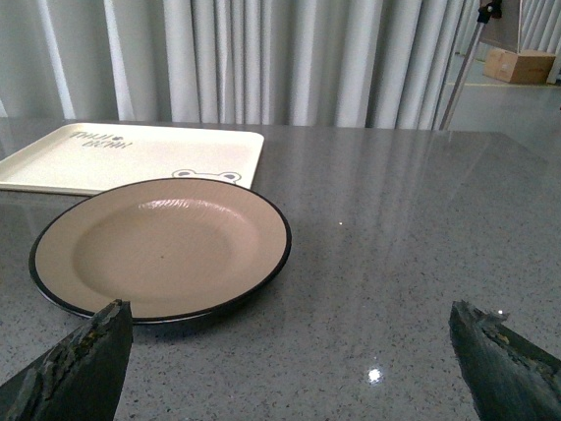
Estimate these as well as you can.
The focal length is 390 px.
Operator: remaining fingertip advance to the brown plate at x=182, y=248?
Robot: 24.4 cm.
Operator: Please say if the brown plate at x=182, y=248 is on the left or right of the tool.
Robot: Left.
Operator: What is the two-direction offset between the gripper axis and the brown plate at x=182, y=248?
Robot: 7.6 cm to the left, 14.3 cm down.
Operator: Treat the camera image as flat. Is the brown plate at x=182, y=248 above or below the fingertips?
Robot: Above.
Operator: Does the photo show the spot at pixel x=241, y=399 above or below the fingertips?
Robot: Below.
